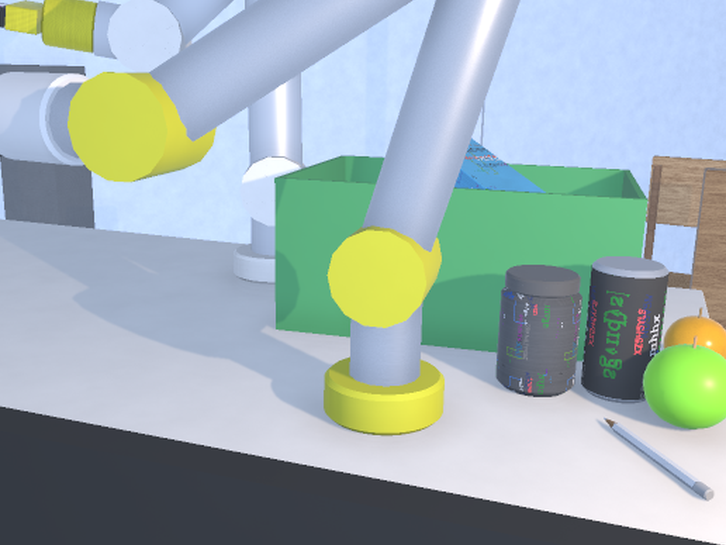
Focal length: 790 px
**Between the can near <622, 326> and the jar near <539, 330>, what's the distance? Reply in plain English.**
Roughly 7.1 cm.

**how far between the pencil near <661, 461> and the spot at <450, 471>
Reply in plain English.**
The distance is about 15.9 cm.

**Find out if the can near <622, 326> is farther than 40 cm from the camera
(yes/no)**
yes

